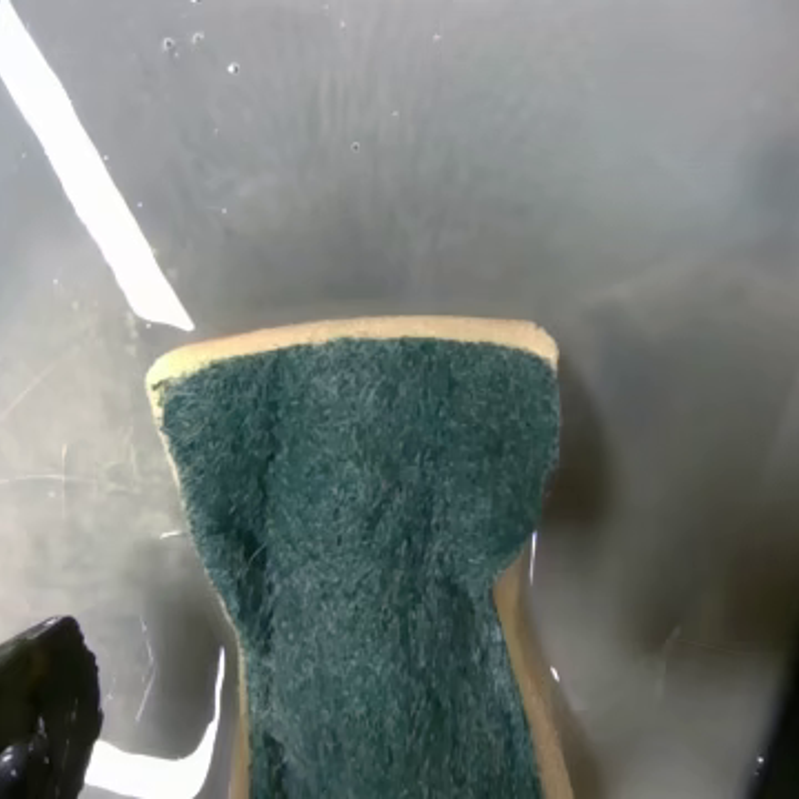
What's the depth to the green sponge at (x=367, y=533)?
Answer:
It's roughly 87 mm from the lens.
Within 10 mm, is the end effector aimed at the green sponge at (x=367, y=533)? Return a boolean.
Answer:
false
